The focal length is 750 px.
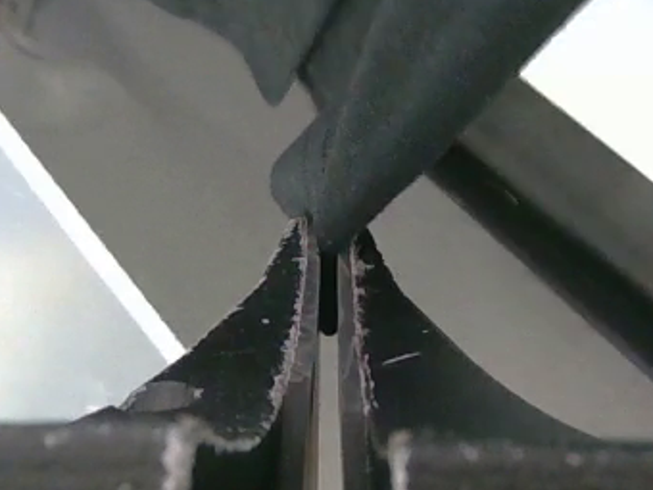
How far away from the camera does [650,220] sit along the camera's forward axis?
18.1cm

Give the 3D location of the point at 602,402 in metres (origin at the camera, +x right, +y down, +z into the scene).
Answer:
(0.070, 0.040, 0.189)

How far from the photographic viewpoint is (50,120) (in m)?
0.349

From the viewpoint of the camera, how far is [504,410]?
0.072m

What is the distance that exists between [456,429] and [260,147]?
20.6cm

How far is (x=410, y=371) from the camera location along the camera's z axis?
80 mm

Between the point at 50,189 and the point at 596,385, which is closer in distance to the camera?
the point at 596,385

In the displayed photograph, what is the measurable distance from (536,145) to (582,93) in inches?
0.68

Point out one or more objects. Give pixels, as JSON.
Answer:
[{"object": "cloth", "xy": [436, 12]}]

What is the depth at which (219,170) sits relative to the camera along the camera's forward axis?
0.908 feet

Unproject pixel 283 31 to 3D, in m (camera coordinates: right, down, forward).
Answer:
(-0.014, -0.070, 0.249)

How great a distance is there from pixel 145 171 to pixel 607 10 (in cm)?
18.8

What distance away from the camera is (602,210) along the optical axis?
0.188 m

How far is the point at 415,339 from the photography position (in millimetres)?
90

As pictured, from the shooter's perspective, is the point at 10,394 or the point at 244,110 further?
the point at 10,394

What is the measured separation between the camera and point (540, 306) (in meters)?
0.199

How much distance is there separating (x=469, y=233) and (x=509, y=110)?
0.116 ft

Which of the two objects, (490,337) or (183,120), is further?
(183,120)
